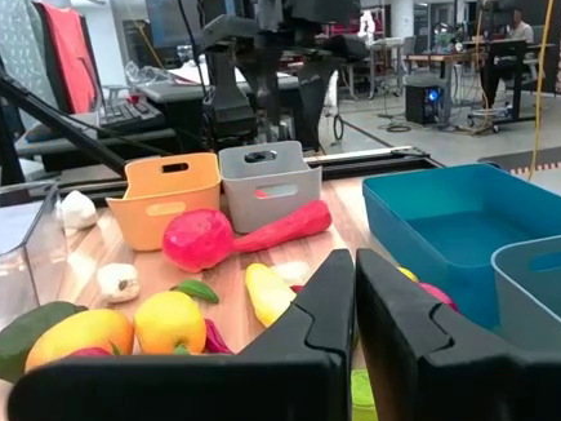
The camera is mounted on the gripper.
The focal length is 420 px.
Please state the horizontal and vertical adjustment that aligns the gripper's axis with the green vegetable at (14,341). (Unit: mm) left 237 millimetres, down 156 millimetres
side-to-side offset of the red fruit at (197,239) from fingertips
(Unit: mm) left 141 millimetres
Along the gripper's pointing direction, would the green vegetable at (14,341) lie beyond a 300 millimetres advance? nope
Project the fingertip-to-red fruit at (197,239) vector onto the approach axis: how long is it, in mm? approx. 327 millimetres
